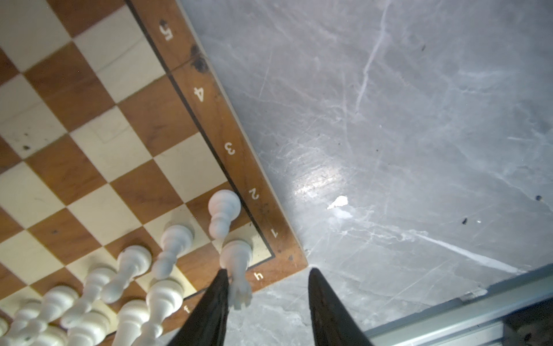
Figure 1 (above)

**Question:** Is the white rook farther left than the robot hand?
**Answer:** Yes

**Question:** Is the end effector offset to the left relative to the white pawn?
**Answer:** No

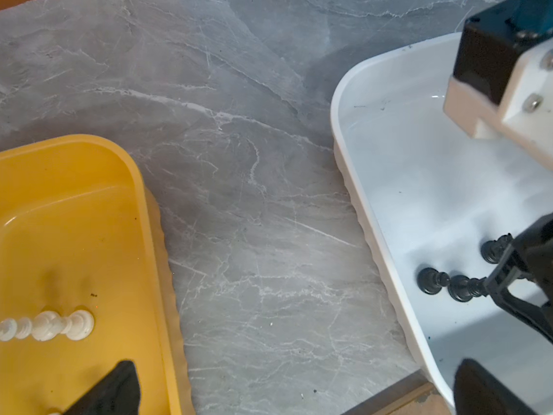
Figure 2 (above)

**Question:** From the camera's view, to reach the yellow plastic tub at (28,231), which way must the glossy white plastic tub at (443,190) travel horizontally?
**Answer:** Left

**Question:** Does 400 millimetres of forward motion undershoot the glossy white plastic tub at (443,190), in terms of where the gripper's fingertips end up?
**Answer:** No

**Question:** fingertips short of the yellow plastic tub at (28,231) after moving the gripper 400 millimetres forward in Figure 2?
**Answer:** No

